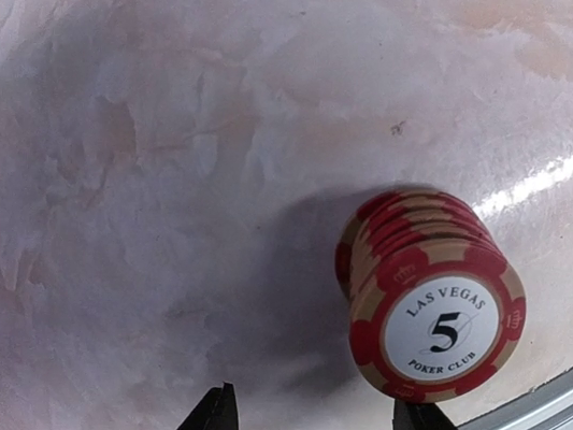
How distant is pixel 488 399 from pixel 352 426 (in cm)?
5.1

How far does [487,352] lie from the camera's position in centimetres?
7.1

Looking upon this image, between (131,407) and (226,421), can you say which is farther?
(131,407)

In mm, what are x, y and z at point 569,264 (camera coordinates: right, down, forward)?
(93, 17, 100)

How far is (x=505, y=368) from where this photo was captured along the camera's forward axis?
0.360 ft

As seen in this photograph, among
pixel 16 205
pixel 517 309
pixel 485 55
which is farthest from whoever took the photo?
pixel 16 205

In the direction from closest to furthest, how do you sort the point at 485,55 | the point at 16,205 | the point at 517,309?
the point at 517,309
the point at 485,55
the point at 16,205

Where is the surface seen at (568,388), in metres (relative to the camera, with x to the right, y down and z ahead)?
(0.110, 0.069, 0.110)

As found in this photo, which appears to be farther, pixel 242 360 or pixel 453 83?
pixel 242 360

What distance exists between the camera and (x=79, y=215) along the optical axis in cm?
11.1

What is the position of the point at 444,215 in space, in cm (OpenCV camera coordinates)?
(3.6, 0.0, 8.3)

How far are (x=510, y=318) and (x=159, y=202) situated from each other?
9.6cm

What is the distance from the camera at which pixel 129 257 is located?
112 millimetres

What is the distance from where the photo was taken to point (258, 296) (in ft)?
0.36

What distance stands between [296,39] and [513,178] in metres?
0.07

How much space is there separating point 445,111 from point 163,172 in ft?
0.27

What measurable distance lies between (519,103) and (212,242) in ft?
0.32

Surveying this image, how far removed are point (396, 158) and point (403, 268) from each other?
0.04 metres

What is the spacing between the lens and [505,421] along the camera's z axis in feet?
0.38

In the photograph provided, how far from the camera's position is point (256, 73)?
9.7 centimetres

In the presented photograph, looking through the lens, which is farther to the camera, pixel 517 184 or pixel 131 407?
pixel 131 407

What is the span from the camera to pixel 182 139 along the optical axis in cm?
10.3

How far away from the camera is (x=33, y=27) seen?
3.90 inches
